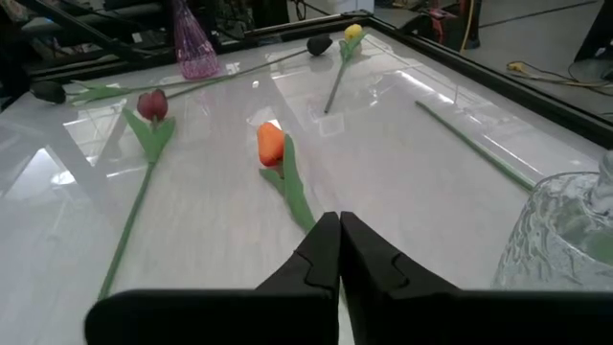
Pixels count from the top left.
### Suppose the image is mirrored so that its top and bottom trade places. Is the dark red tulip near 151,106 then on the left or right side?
Left.

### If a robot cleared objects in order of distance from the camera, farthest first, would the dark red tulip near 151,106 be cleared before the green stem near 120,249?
Yes.

